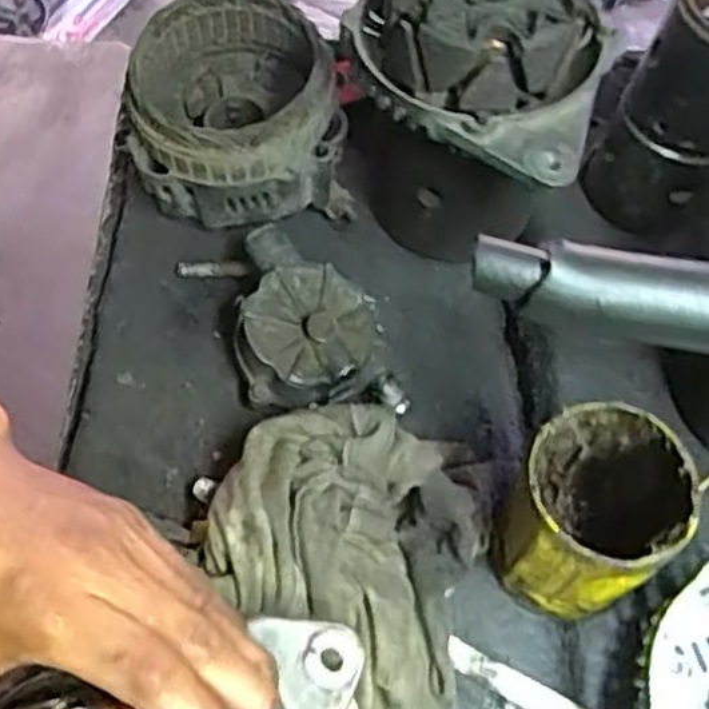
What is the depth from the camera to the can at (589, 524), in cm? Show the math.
Edges: (648, 412), (553, 616)
Real size across the line of sight ≈ 11.2 cm
Size in the image = √((648 - 553)² + (616 - 412)²) = 225 px
Focal length ≈ 880 px
Depth = focal length × real size / size in the image = 880 × 11.2 / 225 = 43.8 cm
